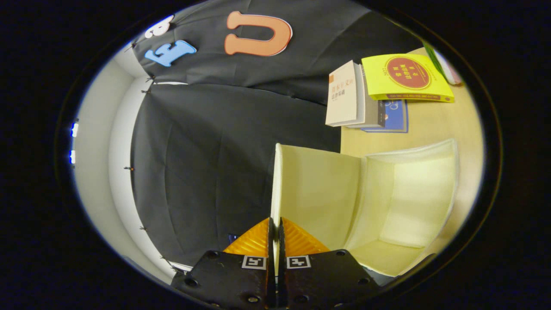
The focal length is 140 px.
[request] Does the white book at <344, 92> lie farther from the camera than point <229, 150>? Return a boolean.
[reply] False
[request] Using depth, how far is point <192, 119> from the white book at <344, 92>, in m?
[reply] 0.879 m.
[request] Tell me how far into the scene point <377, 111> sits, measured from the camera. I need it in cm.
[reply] 30.0 cm.
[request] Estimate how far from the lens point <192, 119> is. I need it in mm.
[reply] 750 mm.
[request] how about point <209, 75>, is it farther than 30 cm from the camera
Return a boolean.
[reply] True
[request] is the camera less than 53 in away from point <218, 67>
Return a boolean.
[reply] True
